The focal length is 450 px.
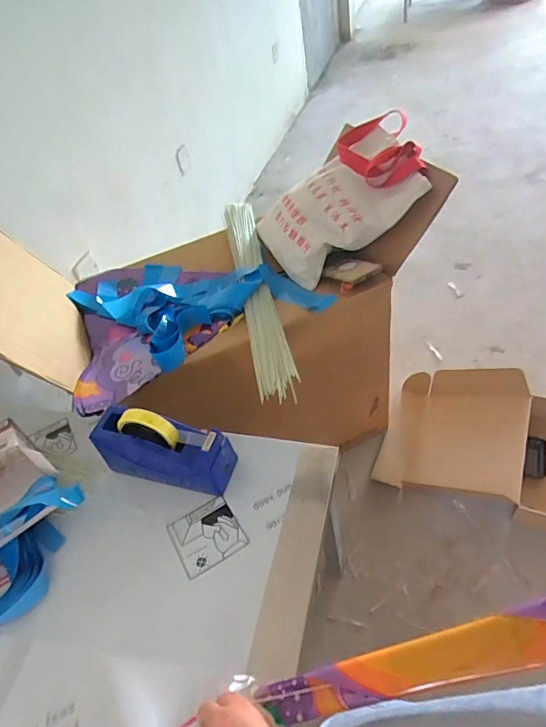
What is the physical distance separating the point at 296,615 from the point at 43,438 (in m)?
0.53

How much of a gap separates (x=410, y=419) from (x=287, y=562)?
0.72m

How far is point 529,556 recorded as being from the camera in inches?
37.35

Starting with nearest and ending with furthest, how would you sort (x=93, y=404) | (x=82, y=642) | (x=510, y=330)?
(x=82, y=642)
(x=93, y=404)
(x=510, y=330)

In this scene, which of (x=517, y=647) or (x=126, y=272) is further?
(x=126, y=272)

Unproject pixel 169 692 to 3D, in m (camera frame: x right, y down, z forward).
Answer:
(-0.116, 0.369, 0.508)

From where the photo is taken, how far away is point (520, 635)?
418 millimetres

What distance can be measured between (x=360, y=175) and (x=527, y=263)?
0.95m

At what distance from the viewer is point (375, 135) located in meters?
0.92

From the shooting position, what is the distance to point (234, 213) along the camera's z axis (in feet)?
3.69

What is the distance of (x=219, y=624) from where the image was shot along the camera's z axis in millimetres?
552

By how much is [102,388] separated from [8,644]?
1.263 feet

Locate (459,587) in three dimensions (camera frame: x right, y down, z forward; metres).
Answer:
(0.395, 0.474, 0.957)

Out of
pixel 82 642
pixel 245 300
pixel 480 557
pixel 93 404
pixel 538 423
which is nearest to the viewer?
pixel 82 642

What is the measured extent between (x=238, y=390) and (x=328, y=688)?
0.55 m

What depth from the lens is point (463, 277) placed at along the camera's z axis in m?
1.56

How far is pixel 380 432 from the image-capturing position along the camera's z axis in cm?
119.4

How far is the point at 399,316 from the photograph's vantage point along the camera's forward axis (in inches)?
56.53

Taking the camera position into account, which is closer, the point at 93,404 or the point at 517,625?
the point at 517,625

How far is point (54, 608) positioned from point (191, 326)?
1.686 feet

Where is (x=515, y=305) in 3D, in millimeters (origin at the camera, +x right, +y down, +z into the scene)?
(772, -185, 1439)

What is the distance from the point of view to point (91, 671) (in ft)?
1.76

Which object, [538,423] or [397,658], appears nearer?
[397,658]
